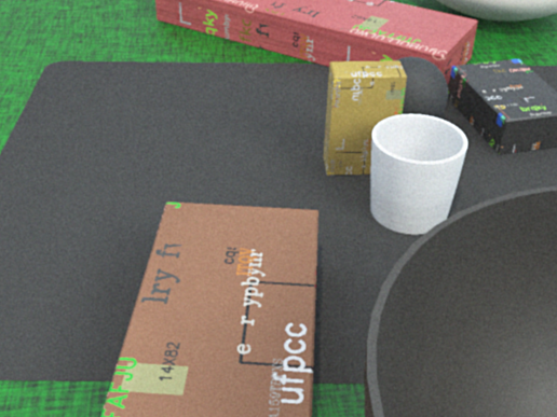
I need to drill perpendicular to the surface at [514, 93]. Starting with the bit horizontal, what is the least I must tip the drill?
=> approximately 90°
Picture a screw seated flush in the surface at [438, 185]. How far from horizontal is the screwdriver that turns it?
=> approximately 4°
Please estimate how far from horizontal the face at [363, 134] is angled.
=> approximately 90°
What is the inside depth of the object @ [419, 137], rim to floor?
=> approximately 36 millimeters
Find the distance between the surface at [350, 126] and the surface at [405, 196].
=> approximately 52 millimeters
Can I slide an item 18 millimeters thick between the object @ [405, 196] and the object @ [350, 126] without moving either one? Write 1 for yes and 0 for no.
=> 0
